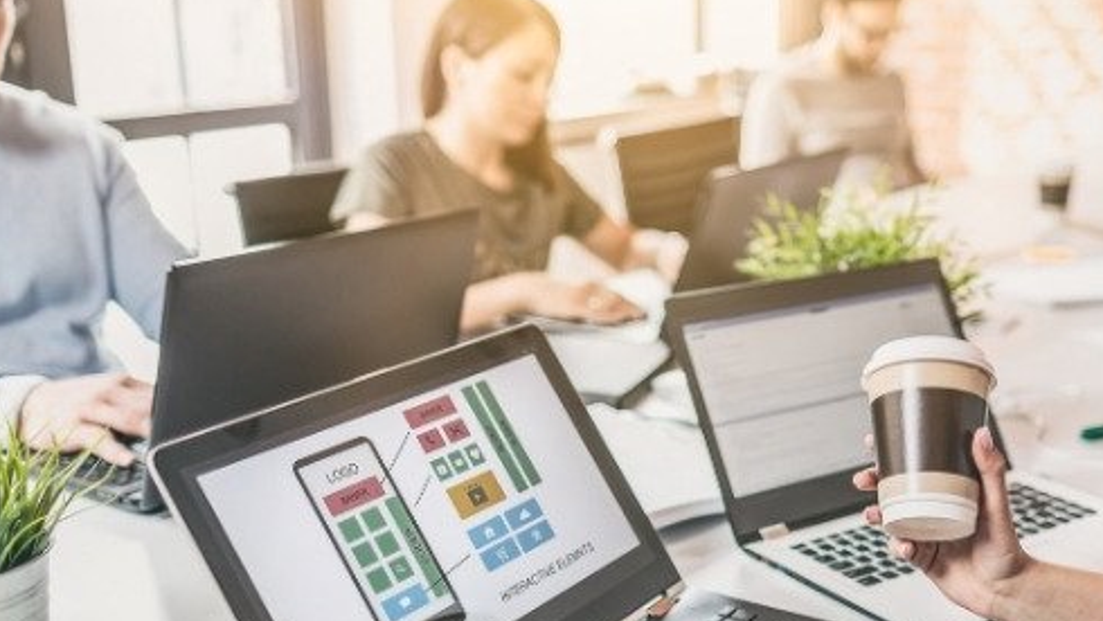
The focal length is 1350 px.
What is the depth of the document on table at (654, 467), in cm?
150.3
